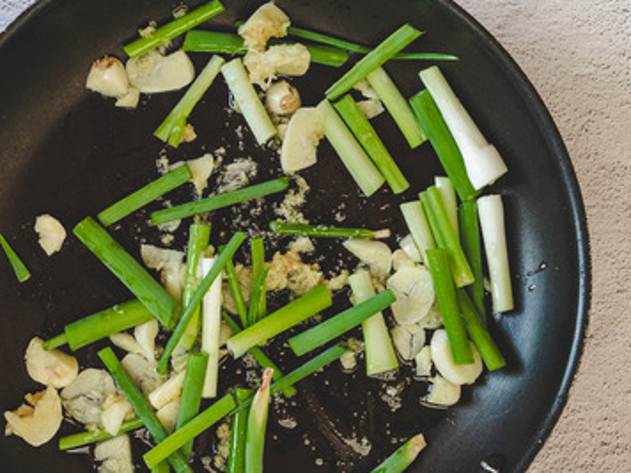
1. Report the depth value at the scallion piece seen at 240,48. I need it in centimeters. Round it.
roughly 45 centimeters
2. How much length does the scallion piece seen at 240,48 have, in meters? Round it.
roughly 0.07 meters
